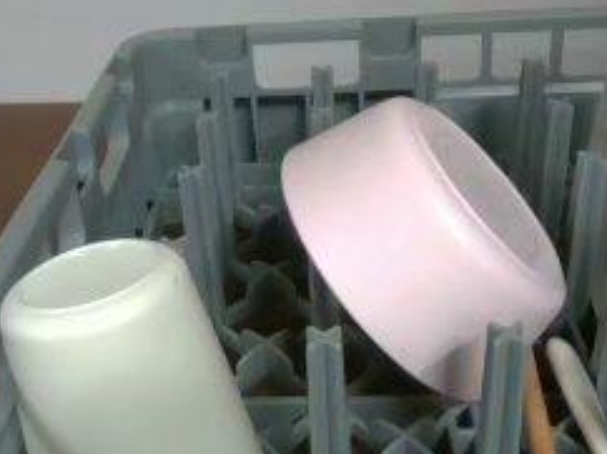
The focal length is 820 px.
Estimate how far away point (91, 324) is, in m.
0.221
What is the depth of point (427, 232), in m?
0.256
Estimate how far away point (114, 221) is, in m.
0.383
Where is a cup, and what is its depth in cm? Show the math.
Position in the image: (131, 405)
Endpoints: (25, 434), (234, 382)
Span in pixels = √((234 - 25)² + (434 - 382)²) = 215 px
Physical span ≈ 6.3 cm
Distance = focal length × physical span / span in pixels = 820 × 6.3 / 215 = 24.0 cm
